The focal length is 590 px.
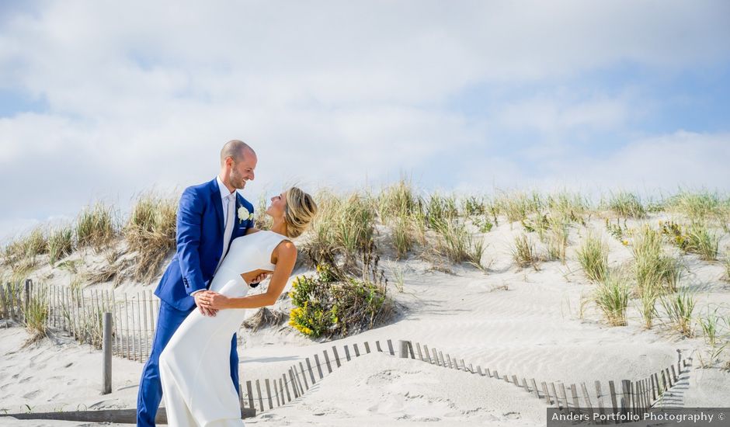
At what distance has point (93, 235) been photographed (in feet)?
48.0

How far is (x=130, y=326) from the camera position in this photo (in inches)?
464

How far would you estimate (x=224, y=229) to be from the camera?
11.9ft

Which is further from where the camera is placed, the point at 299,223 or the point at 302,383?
the point at 302,383

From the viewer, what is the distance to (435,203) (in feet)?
46.1

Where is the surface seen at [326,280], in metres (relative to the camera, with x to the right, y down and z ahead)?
(-0.63, 1.11, 9.65)

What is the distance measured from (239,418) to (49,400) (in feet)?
19.3

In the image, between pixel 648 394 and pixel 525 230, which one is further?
pixel 525 230

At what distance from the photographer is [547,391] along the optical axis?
556cm

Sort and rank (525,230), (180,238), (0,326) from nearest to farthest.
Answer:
(180,238), (0,326), (525,230)

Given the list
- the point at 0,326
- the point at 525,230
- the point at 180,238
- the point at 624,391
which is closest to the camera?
the point at 180,238

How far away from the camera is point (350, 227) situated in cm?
1109

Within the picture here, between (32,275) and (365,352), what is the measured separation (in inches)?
419

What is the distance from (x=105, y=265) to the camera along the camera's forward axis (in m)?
13.4

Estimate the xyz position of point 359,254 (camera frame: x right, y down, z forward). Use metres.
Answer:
(-0.11, 0.77, 10.98)

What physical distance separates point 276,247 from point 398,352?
4.48 meters

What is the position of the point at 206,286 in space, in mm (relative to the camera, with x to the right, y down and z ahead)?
(-901, 412, 3320)

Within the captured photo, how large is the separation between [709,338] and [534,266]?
4.64 meters

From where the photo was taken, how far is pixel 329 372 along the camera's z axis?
671cm

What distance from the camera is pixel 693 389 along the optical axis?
6.17m

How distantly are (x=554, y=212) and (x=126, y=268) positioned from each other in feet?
32.1

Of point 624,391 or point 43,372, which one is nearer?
point 624,391

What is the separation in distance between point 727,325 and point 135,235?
1136 centimetres
